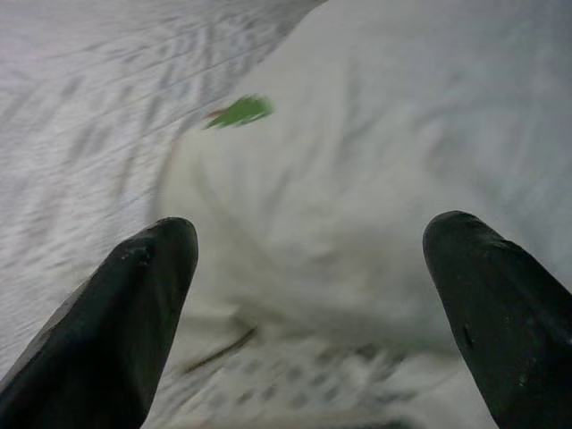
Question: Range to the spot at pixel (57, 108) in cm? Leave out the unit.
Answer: 53.4

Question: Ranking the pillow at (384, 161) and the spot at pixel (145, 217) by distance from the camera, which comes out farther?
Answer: spot at pixel (145, 217)

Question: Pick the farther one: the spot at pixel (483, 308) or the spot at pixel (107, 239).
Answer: spot at pixel (107, 239)

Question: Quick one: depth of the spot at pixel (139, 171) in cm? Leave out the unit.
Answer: 41.9

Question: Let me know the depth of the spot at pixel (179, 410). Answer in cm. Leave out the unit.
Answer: 23.7

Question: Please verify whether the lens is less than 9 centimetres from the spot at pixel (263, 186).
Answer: no

